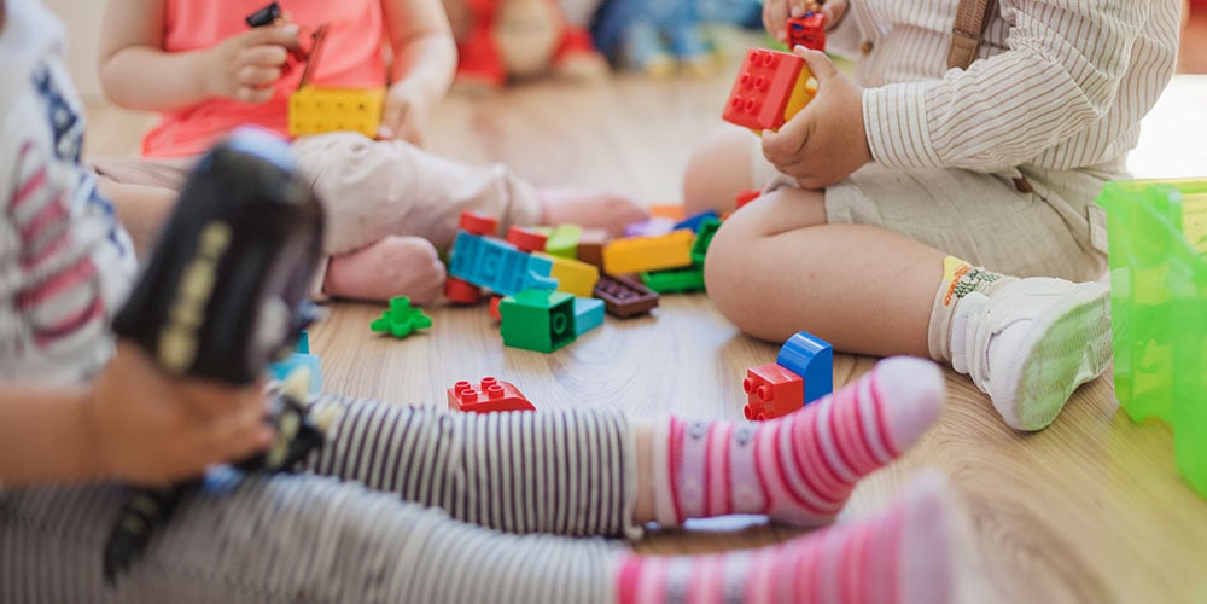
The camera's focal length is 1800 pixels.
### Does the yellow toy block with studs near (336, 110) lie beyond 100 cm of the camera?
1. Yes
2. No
1

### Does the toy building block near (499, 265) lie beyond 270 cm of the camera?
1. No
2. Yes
1

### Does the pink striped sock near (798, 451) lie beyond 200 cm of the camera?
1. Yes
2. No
2

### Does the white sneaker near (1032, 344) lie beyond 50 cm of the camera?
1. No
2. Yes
2

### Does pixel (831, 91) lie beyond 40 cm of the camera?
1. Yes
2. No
1

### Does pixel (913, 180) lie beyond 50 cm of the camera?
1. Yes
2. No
1

